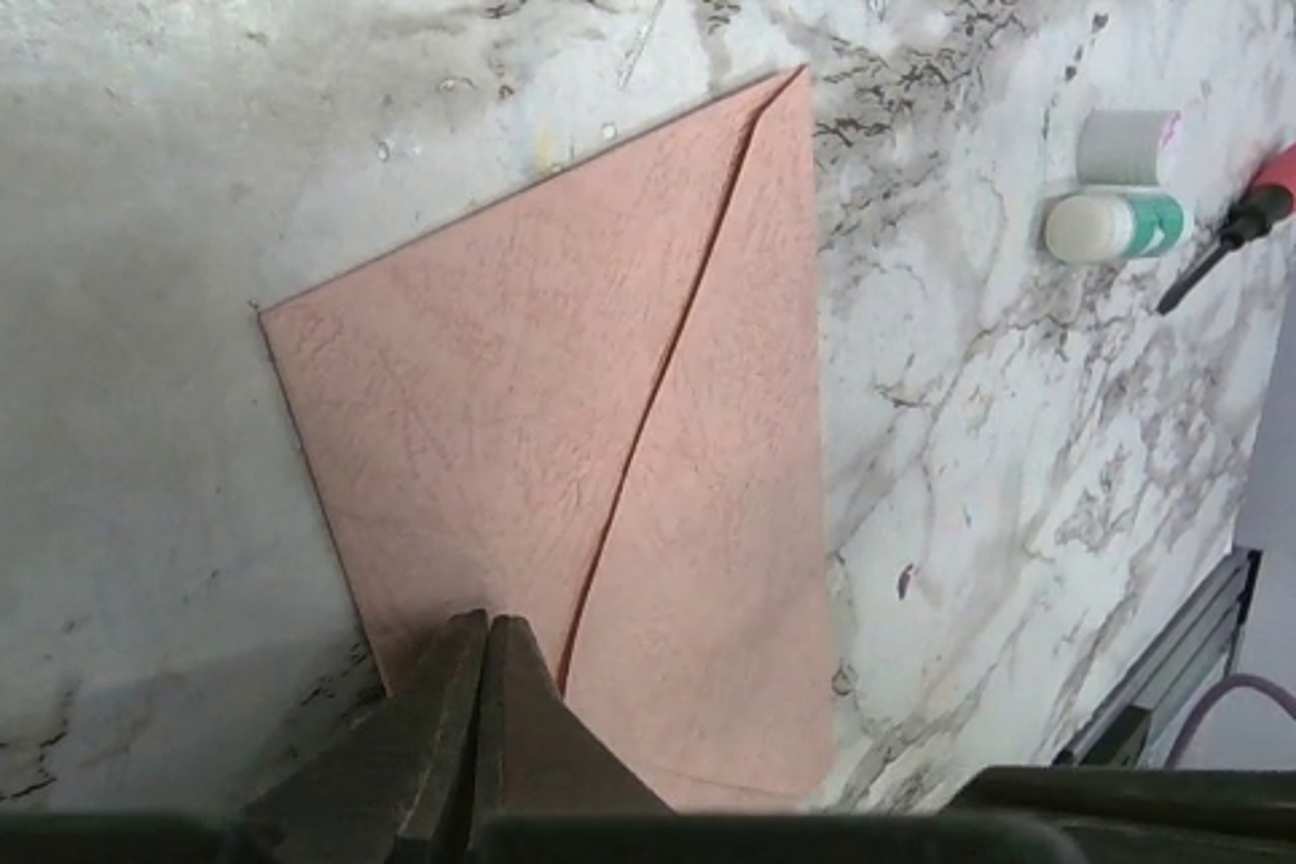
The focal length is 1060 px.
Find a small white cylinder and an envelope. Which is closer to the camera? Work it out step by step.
Small white cylinder: pixel (1125, 146), depth ~ 28.0 cm
Envelope: pixel (554, 401), depth ~ 15.5 cm
Compare the depths: 15.5 < 28.0
Answer: envelope
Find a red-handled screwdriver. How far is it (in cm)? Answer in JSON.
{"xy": [1291, 178], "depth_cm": 43.5}
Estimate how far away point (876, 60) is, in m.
0.200
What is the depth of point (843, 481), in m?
0.232
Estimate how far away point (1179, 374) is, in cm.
43.2
